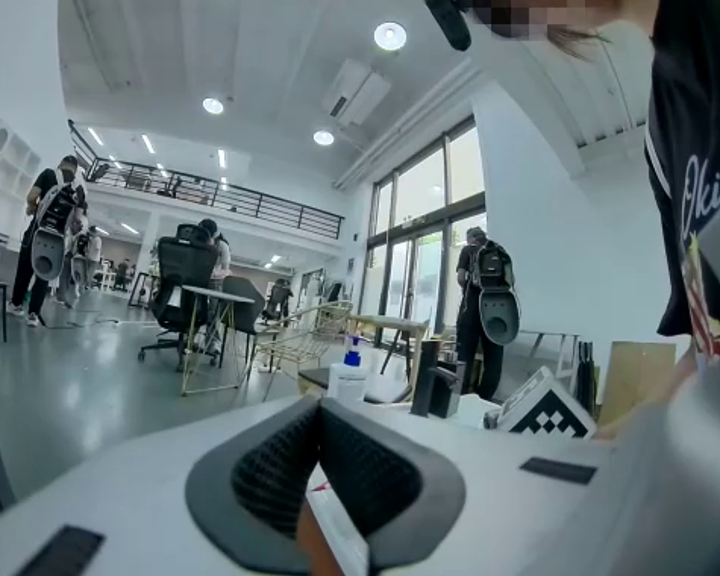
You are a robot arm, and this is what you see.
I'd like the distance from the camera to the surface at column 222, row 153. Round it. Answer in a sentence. Relative to the camera, the surface at column 222, row 153 sits at a depth of 18 feet.
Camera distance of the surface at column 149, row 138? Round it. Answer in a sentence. Seen from the camera, the surface at column 149, row 138 lies at a depth of 14 feet.
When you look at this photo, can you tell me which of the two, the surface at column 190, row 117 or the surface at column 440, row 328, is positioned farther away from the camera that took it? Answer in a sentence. Ranking the surface at column 190, row 117 and the surface at column 440, row 328 by depth, the farther comes out as the surface at column 190, row 117.
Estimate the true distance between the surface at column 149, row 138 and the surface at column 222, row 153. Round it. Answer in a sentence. The direct distance between the surface at column 149, row 138 and the surface at column 222, row 153 works out to 8 feet.
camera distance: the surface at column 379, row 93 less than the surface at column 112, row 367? No.
